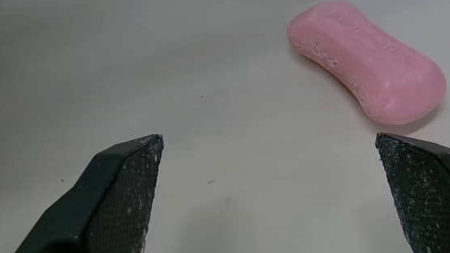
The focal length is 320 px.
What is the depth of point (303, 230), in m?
0.126
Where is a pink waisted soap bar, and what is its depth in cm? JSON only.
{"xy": [397, 85], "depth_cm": 14.2}
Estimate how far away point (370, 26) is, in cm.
17.0
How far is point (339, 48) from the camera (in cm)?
16.2
